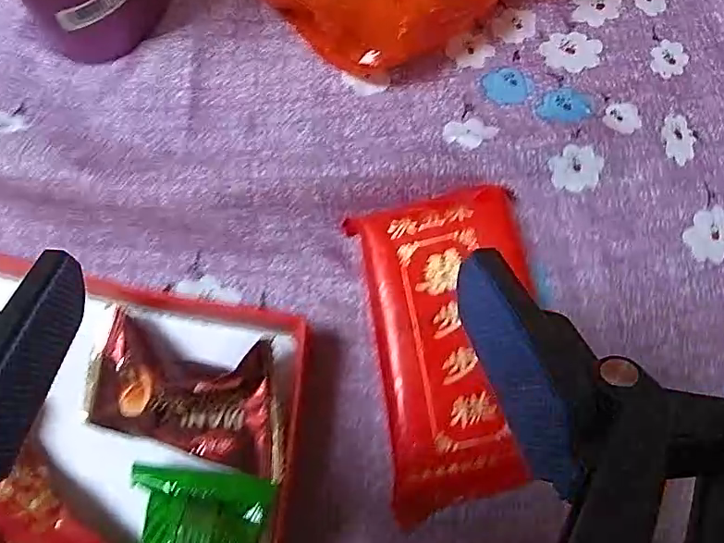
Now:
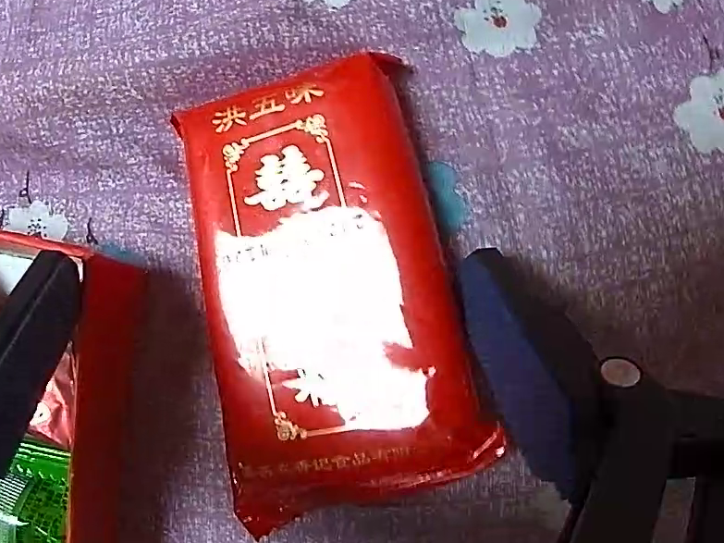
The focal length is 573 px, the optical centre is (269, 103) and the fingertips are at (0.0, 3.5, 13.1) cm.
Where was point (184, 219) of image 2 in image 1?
[349, 297]
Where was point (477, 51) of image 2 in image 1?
[560, 187]
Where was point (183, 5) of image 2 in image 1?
[338, 127]
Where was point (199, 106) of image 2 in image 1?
[375, 216]
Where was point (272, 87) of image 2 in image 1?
[431, 205]
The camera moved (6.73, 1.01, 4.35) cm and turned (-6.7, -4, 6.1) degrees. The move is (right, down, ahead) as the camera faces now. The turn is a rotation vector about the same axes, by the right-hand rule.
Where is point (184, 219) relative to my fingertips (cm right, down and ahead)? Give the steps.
Match in image 1: (349, 297)
Lens distortion: small
Corrected for the turn = (349, 297) rotated by (6.7, 4, -6.1) degrees = (403, 216)
Parallax in x = 403 - 184 = 219 px
Pixels from centre = 403 - 269 = 134 px
Depth = (focal length × move right - pixels from centre × move ahead) / parallax = (573 × 6.73 - 134 × 4.35) / 219 = (3856.29 - 582.9) / 219 = 3273.39 / 219 = 14.9 cm
Right of the camera = (x - centre x) × depth / focal length = (184 - 269) × 14.9 / 573 = -2.2 cm
Down from the camera = (y - centre y) × depth / focal length = (219 - 103) × 14.9 / 573 = 3.0 cm
Offset = (right, down, depth) - fingertips = (-2.2, 3.0, 14.9) - (0.0, 3.5, 13.1) = (-2.2, -0.5, 1.8) cm
Between the fingers? no
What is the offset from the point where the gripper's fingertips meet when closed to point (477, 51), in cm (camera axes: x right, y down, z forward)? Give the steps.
Match in image 1: (560, 187)
Lens distortion: too large to triangulate
Estimated depth ≈ 13.6 cm
Right of the camera ≈ 5.2 cm
Down from the camera ≈ -1.3 cm
Offset = (right, down, depth) - fingertips = (5.2, -1.3, 13.6) - (0.0, 3.5, 13.1) = (5.2, -4.8, 0.5) cm
Between the fingers? no
